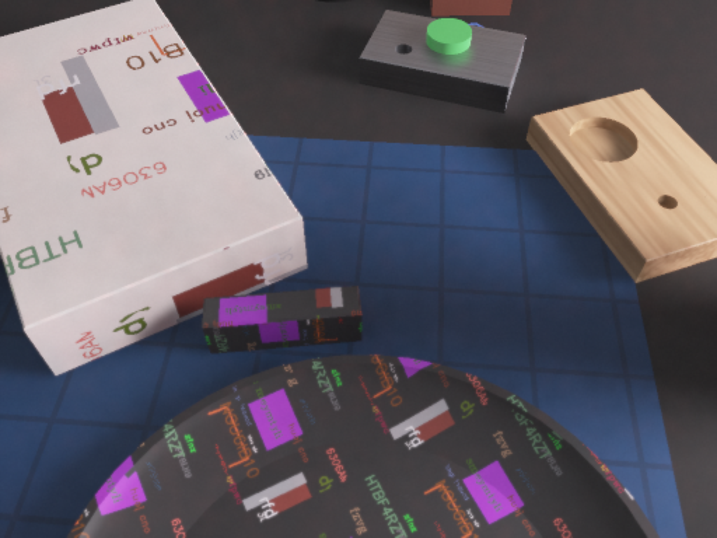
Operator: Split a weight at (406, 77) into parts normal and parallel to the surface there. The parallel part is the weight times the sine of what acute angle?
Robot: About 90 deg
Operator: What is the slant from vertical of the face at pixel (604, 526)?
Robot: About 68 deg
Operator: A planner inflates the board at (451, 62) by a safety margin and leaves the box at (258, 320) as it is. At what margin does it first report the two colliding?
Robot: About 13 centimetres
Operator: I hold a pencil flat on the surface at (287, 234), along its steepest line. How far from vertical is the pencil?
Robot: About 0 deg
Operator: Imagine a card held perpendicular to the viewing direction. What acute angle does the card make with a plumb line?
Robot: About 52 deg
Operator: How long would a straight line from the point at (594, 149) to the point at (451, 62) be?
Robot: About 8 centimetres
